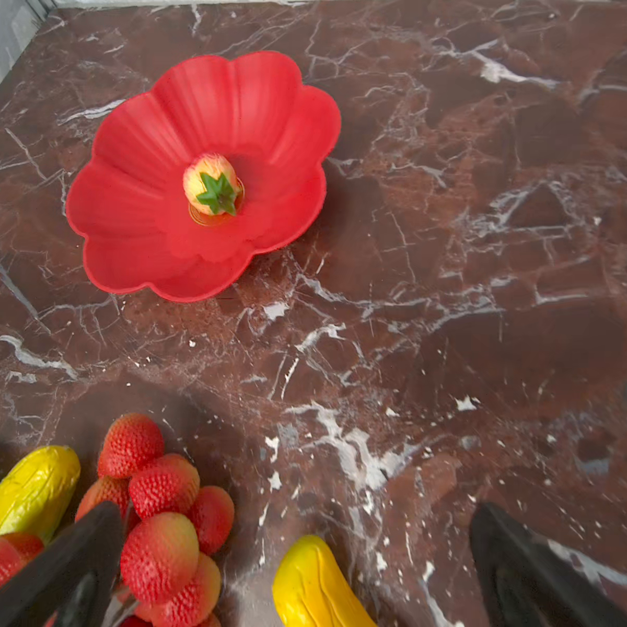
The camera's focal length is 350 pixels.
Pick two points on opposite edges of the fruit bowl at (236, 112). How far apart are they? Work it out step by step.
Actual size ≈ 24.6 cm
Edges: (83, 259), (322, 91)
Size in the image = √((322 - 83)² + (259 - 91)²) = 292 px
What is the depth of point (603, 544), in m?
0.203
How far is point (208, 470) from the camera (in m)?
0.269
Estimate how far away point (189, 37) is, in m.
0.463
